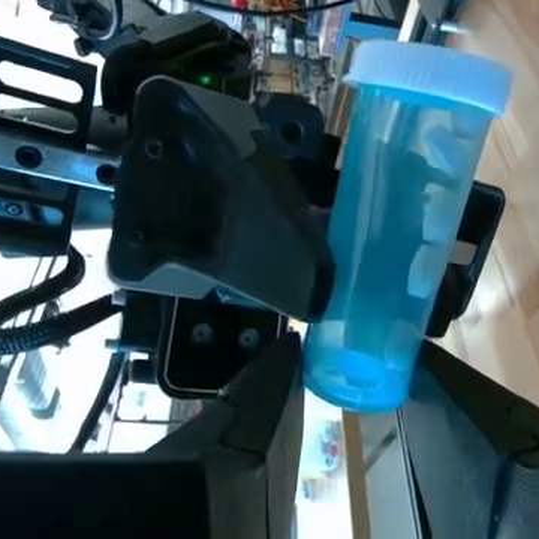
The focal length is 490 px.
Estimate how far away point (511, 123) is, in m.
0.422
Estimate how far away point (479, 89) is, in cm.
7.5
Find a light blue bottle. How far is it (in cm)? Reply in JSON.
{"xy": [430, 90], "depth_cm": 7.5}
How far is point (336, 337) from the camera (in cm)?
9.1
